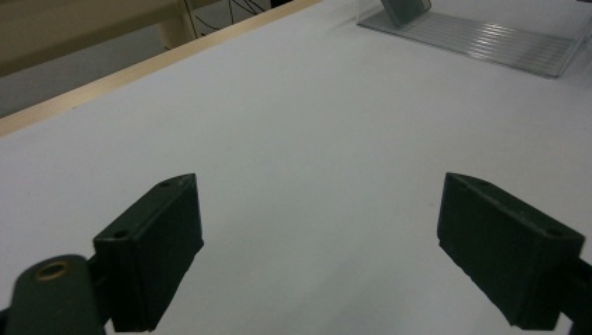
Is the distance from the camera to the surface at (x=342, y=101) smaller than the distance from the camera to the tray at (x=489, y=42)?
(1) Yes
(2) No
1
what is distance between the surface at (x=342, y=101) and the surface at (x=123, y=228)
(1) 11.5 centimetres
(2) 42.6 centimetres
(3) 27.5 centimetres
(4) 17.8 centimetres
3
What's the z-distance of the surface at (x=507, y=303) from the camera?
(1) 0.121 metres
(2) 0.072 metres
2
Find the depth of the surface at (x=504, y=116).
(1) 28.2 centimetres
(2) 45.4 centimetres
1
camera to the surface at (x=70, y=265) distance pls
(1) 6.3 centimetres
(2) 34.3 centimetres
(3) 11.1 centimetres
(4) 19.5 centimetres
1
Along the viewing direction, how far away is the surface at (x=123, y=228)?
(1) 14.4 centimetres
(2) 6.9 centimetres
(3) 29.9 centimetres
2
